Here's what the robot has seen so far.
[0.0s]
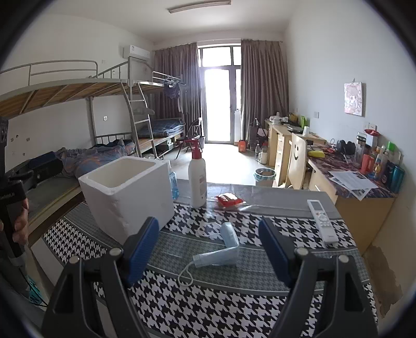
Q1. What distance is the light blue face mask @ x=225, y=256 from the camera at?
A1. Depth: 0.27 metres.

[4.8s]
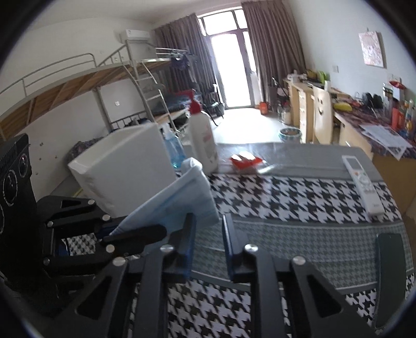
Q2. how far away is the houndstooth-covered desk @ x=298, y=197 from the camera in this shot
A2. Its depth is about 0.27 metres.

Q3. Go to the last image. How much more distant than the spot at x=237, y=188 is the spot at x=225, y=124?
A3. I'd say 2.58 metres.

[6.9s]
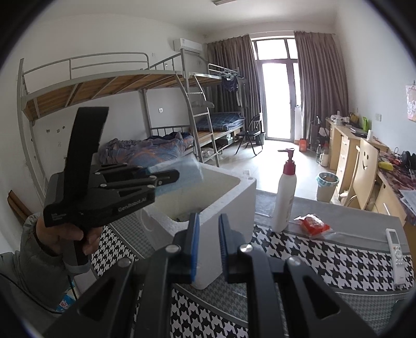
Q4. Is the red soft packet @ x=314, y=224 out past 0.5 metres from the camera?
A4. nope

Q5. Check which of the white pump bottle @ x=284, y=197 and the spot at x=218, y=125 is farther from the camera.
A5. Farther: the spot at x=218, y=125

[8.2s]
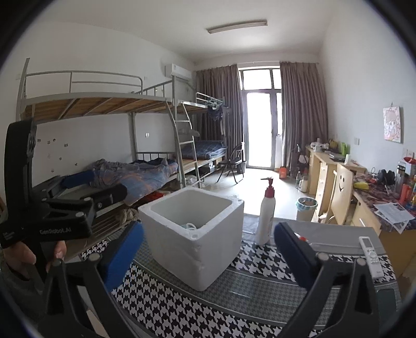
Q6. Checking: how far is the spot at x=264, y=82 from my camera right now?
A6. The depth is 3.33 metres.

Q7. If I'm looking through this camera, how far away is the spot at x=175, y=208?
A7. 0.41 metres, roughly.

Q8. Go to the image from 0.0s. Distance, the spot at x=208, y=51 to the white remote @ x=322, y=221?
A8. Close to 4.38 metres.

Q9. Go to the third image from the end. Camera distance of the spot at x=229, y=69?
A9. Maybe 3.13 metres.

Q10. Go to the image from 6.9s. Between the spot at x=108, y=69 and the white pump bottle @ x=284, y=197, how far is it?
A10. My estimate is 2.84 metres.

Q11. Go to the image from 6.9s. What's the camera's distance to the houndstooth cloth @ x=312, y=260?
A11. Looks like 0.25 metres.

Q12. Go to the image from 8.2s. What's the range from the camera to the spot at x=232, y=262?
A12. Looks like 0.37 metres.

